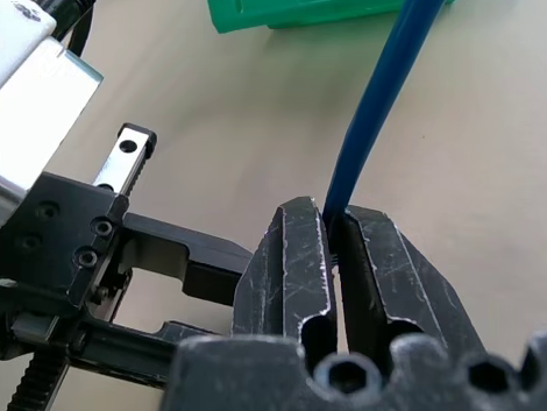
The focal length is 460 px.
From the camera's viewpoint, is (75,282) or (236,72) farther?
(236,72)

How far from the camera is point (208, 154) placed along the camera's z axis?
0.220 meters

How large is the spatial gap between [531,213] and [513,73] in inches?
2.29

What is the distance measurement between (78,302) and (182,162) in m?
0.123

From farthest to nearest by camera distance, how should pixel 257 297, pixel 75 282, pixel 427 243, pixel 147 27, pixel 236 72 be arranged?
1. pixel 147 27
2. pixel 236 72
3. pixel 427 243
4. pixel 75 282
5. pixel 257 297

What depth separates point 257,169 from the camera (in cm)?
20.2

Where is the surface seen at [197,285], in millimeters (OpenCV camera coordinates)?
(-24, 25, 145)

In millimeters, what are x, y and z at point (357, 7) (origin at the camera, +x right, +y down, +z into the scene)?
(37, -86, 197)

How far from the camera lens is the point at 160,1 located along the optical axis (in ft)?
1.011

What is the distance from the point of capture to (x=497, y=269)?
139mm

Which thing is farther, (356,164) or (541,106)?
(541,106)

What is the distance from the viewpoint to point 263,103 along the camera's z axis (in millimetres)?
220

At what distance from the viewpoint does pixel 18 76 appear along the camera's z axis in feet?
0.261

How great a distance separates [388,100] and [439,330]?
0.037 meters

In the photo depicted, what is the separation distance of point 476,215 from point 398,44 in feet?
0.317

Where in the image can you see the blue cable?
[385, 78]

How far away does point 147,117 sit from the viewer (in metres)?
0.255

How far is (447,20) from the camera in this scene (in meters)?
0.195
